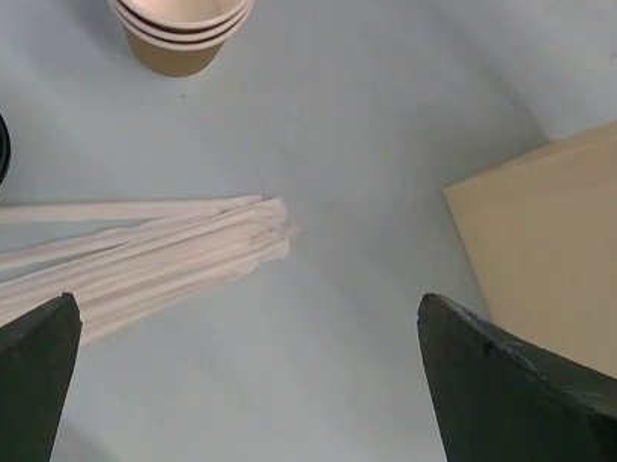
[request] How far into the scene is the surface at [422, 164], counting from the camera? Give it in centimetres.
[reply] 46.3 cm.
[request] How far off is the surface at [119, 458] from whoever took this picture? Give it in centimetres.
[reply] 38.0 cm.
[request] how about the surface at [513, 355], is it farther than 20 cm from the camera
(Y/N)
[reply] N.
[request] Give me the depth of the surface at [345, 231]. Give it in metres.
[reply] 0.440 m.
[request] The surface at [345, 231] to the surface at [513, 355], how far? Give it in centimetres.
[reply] 33.6 cm.
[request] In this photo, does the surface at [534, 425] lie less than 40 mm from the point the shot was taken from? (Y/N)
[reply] N.
